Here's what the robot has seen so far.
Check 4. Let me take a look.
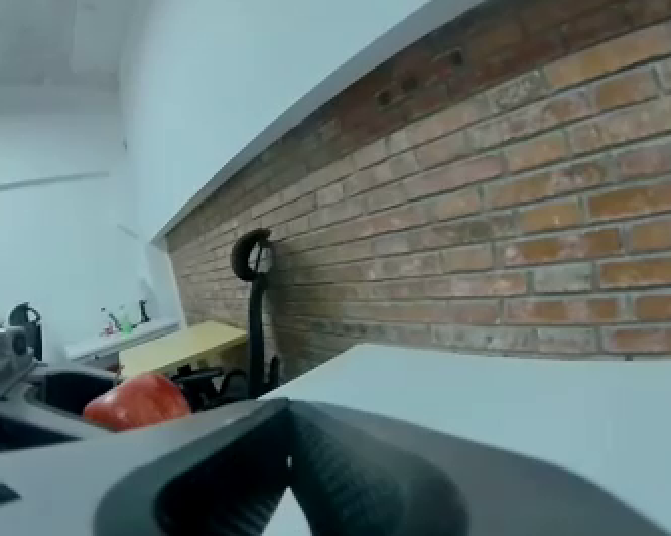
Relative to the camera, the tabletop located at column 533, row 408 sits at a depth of 415 mm.
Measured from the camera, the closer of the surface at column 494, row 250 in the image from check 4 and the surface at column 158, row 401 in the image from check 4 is the surface at column 158, row 401 in the image from check 4.
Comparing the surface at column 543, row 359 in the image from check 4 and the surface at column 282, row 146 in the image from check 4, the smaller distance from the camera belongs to the surface at column 543, row 359 in the image from check 4.
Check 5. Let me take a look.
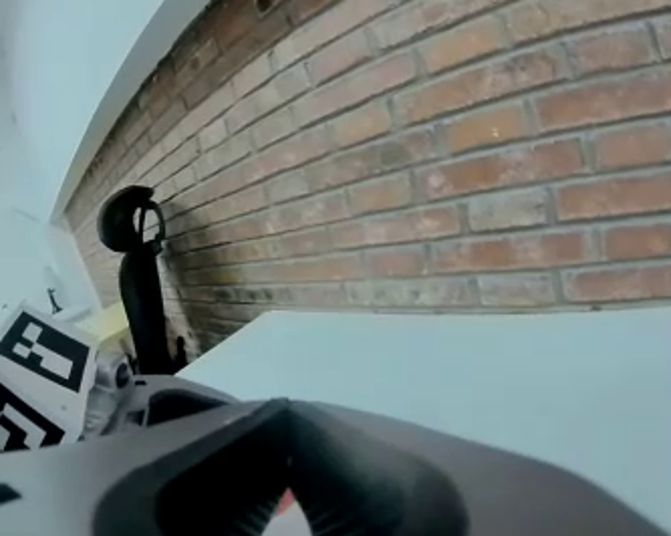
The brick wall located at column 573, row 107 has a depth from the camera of 292 mm.
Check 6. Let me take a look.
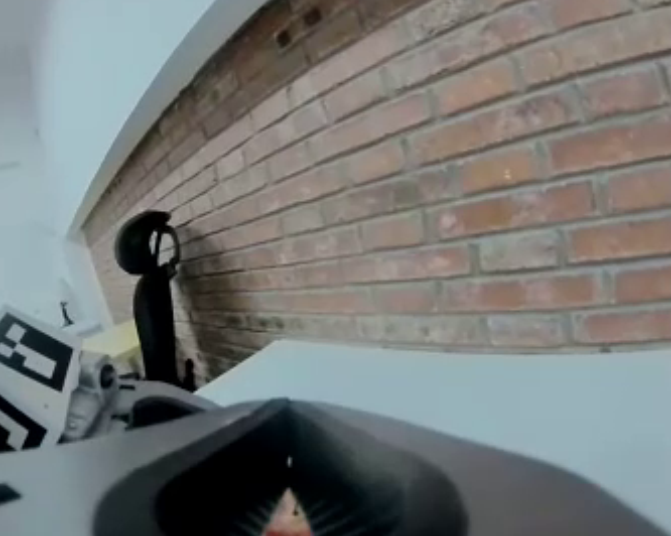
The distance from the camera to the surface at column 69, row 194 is 1156 mm.
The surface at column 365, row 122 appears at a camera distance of 447 mm.
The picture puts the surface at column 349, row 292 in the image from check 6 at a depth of 570 mm.
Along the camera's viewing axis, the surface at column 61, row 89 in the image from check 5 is 683 mm out.
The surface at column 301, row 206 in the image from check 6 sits 570 mm from the camera.
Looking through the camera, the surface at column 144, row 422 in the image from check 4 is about 164 mm away.
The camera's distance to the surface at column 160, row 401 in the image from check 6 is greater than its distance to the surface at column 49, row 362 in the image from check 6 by 77 mm.
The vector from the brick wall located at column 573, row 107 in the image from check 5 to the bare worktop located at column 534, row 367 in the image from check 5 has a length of 308 mm.
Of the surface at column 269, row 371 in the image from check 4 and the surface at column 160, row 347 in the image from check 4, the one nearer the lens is the surface at column 269, row 371 in the image from check 4.
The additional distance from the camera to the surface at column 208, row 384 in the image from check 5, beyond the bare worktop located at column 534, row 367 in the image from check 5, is 170 mm.
